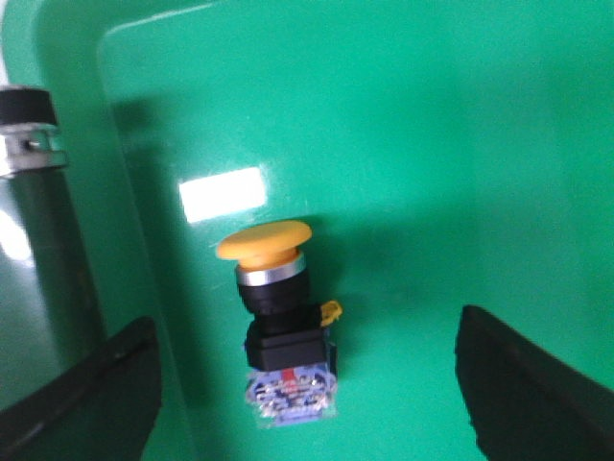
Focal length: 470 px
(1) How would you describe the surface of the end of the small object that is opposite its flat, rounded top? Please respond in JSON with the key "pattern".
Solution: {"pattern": "multicoloured and mottled"}
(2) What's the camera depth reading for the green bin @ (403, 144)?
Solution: 20.4 centimeters
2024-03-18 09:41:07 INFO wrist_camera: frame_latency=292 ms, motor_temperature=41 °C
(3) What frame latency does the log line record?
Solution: 292 ms
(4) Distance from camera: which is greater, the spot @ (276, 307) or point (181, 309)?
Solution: point (181, 309)
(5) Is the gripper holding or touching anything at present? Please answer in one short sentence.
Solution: The gripper does not appear to be holding or touching anything.
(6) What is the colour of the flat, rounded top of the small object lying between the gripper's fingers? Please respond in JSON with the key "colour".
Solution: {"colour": "orange"}
